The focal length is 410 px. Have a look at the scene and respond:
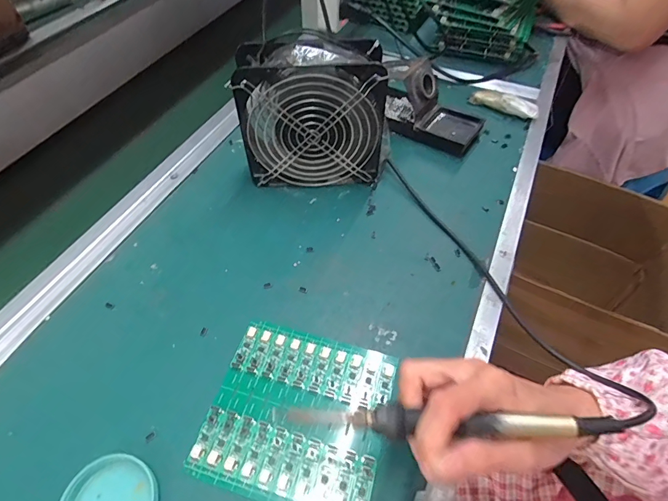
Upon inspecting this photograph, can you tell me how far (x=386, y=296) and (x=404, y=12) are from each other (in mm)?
535

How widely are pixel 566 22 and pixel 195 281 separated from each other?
76.6cm

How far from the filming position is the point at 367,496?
0.294 metres

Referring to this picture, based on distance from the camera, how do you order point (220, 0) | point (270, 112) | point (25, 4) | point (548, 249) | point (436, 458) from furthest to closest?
1. point (548, 249)
2. point (25, 4)
3. point (220, 0)
4. point (270, 112)
5. point (436, 458)

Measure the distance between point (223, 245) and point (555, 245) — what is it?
100.1 centimetres

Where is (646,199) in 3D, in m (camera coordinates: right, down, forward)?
(0.689, -0.113, 0.919)

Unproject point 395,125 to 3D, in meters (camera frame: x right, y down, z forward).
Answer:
(0.081, -0.168, 0.544)

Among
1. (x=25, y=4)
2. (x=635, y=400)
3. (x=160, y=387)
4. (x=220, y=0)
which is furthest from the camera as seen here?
(x=25, y=4)

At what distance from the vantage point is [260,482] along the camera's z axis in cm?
29.8

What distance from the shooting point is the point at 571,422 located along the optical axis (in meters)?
0.242

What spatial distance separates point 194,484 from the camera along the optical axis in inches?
11.72

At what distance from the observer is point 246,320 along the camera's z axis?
381mm

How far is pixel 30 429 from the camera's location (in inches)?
12.64

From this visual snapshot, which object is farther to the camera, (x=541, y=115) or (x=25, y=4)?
(x=25, y=4)

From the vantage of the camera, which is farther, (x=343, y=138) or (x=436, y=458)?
(x=343, y=138)

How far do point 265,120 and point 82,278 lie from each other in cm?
24.8

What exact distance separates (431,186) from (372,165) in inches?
2.99

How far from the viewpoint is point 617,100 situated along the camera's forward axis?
853 mm

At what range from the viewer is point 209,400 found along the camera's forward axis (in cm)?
33.5

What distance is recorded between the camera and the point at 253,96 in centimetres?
39.2

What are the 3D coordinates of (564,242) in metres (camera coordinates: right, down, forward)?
(0.616, -0.023, 1.105)

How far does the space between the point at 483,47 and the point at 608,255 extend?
715mm

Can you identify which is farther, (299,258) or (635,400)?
(299,258)
